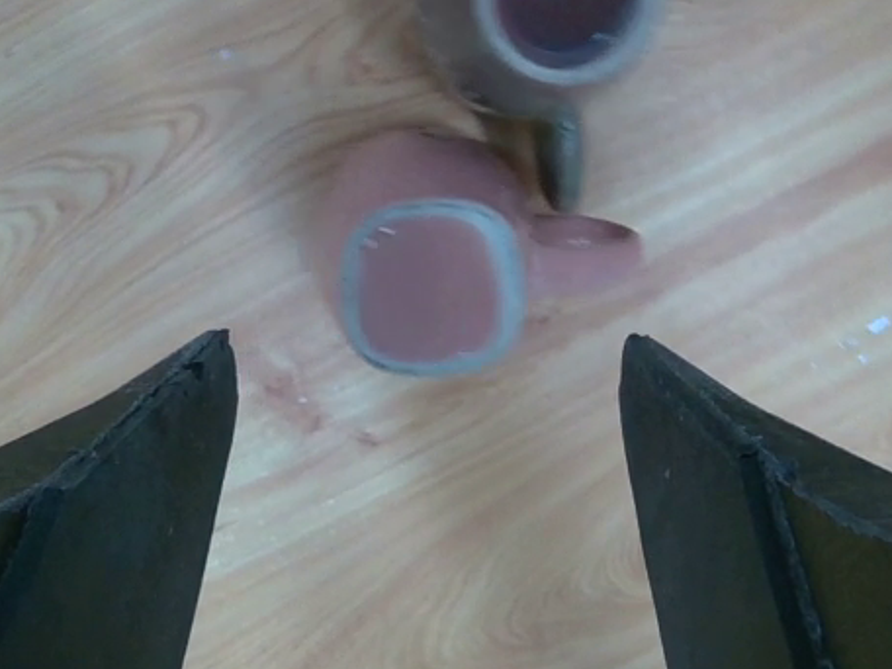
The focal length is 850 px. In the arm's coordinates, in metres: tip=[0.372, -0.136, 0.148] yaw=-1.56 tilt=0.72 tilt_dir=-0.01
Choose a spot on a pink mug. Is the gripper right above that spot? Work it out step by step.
Pink mug: pixel (439, 259)
Where the gripper would land: (423, 288)
Offset right in the image ≈ 0.004 m
Offset up in the image ≈ 0.007 m
Image right, in the arm's axes = (cos(yaw), sin(yaw)) = (cos(-1.56), sin(-1.56)) = (0.011, -1.000)
Image up, in the arm's axes = (-sin(yaw), cos(yaw)) = (1.000, 0.011)
Move = offset right × image right + offset up × image up = 0.004 × (0.011, -1.000) + 0.007 × (1.000, 0.011) = (0.007, -0.004) m
New position = tip + move = (0.372, -0.136) + (0.007, -0.004) = (0.379, -0.140) m
Length of the move = √(0.007² + (-0.004)²) = 0.008 m
Lined up (within 0.02 m)? 0.008 < 0.02, so yes
